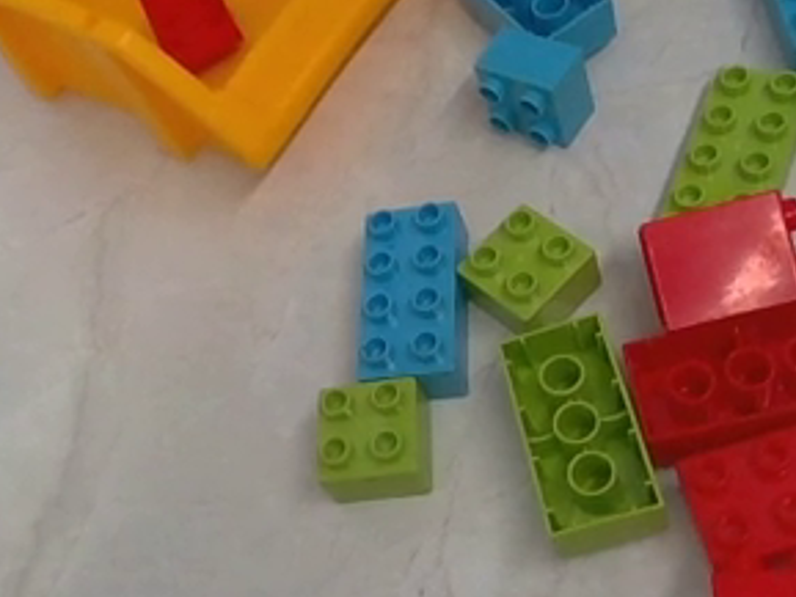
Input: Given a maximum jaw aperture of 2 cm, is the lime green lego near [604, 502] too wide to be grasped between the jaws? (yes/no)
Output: yes
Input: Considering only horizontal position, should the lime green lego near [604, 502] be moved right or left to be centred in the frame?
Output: left
